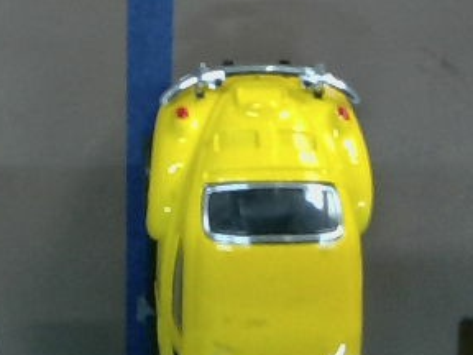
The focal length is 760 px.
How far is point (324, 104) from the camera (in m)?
0.148
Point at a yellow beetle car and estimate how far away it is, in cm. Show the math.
Location: (261, 175)
Opposite edges: (157, 260), (360, 263)
Apparent size = √((360 − 157)² + (263 − 260)²) = 203 px
Actual size ≈ 3.8 cm
Depth = focal length × actual size / apparent size = 760 × 3.8 / 203 = 14.2 cm
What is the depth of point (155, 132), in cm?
15.3
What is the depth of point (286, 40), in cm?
16.4
